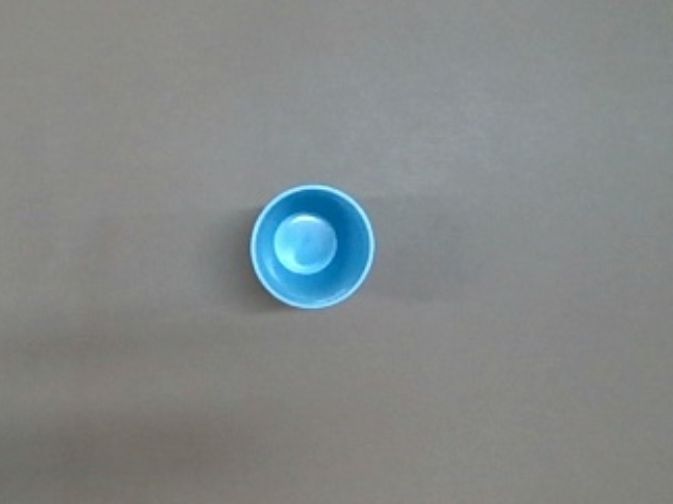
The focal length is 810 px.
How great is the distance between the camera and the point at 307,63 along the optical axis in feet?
2.029

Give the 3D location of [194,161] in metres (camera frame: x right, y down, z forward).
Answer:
(-0.109, -0.069, 0.615)

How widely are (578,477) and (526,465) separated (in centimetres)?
4.1

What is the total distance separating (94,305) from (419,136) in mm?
281

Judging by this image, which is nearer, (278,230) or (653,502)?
(278,230)

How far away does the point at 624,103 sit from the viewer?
0.636 metres

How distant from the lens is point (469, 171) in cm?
63.0

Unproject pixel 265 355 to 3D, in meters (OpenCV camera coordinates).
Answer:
(-0.056, 0.081, 0.625)

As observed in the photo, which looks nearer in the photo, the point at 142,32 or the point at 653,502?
the point at 142,32

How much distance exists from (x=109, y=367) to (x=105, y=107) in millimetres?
203

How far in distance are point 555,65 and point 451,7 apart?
89 mm

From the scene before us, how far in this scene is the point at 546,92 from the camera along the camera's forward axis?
63.2 centimetres

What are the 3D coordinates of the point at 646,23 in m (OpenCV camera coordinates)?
(0.225, -0.167, 0.635)

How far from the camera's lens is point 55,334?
612 mm

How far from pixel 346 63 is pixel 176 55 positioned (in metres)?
0.129

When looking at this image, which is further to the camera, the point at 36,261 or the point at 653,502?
the point at 653,502

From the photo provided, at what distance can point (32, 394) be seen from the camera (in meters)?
0.613

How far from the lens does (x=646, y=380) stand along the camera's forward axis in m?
0.646

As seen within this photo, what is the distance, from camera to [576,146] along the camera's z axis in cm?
63.5

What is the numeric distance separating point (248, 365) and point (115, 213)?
157mm

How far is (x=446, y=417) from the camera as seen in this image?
63.7cm
